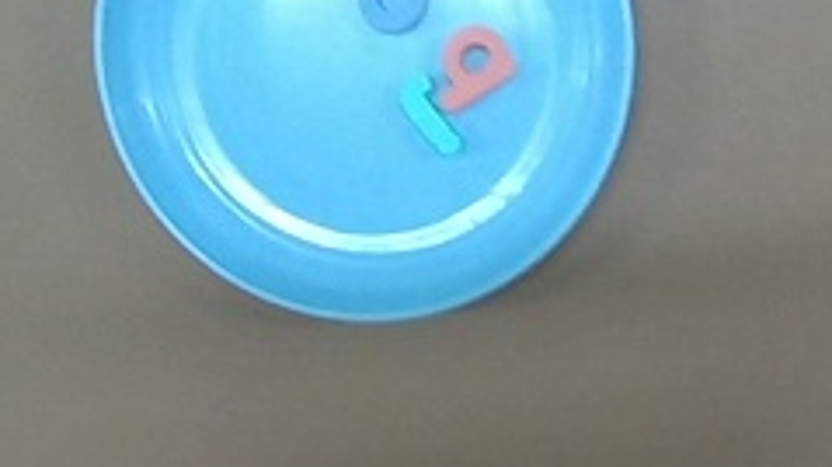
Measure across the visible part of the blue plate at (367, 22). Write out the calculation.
Actual size ≈ 19.8 cm
Edge pixels: (99, 45), (631, 45)
Apparent size = 631 − 99 = 532 px
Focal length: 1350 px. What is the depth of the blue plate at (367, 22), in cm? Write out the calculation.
Depth = focal length × actual size ÷ apparent size = 1350 × 19.8 ÷ 532 = 50.2 cm
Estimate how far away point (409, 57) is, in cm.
51.5
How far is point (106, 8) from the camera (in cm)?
49.4
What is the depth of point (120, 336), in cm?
54.7
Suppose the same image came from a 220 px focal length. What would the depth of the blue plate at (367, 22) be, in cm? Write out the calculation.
Depth = focal length × actual size ÷ apparent size = 220 × 19.8 ÷ 532 = 8.2 cm
